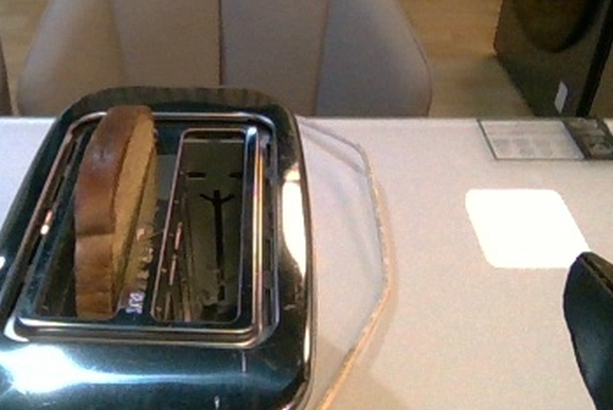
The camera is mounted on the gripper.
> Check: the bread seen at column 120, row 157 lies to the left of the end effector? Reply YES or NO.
YES
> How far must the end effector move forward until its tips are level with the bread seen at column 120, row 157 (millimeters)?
I'd say 198 mm.
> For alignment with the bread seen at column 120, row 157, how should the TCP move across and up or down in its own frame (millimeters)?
You'd move 55 mm left and 111 mm down.
